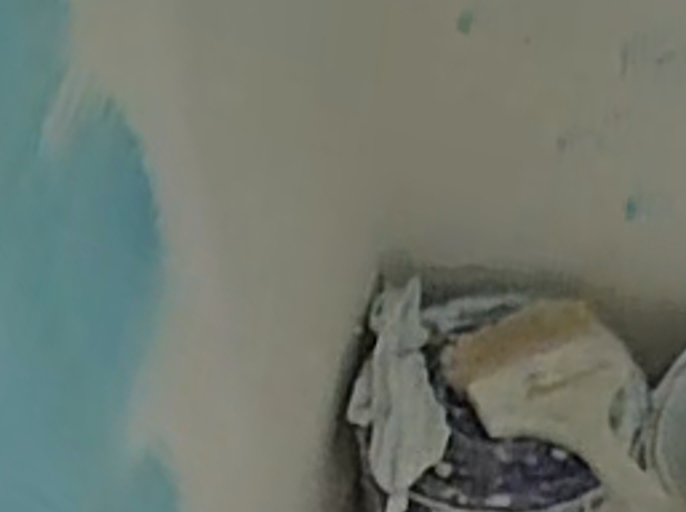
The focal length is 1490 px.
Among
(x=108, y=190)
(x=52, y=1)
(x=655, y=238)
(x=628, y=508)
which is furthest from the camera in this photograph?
(x=655, y=238)

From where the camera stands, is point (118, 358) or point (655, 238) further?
point (655, 238)

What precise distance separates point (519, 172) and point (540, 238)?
5.2 cm

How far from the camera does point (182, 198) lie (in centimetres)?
97.4

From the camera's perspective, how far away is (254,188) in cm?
95.1

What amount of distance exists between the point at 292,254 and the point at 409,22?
204mm

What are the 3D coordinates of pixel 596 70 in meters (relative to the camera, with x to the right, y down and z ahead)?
(0.139, -0.101, 0.820)

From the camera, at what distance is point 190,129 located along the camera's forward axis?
939 mm

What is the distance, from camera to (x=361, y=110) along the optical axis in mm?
893

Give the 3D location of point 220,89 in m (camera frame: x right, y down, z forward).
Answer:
(-0.074, -0.101, 0.914)

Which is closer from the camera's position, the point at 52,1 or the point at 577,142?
the point at 52,1

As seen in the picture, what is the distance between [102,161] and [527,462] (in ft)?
1.382

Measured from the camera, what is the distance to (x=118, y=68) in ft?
3.006

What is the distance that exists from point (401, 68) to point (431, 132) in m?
0.048

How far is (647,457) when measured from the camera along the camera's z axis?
2.735ft

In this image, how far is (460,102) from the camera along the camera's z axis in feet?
2.858

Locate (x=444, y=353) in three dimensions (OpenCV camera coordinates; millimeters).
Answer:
(60, 58, 883)

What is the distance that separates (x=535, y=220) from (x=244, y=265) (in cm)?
20.3

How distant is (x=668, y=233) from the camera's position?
2.908 ft

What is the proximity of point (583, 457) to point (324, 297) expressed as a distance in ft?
0.745

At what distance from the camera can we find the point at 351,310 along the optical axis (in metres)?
0.987

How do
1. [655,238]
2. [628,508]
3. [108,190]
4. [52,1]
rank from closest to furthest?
[52,1]
[108,190]
[628,508]
[655,238]
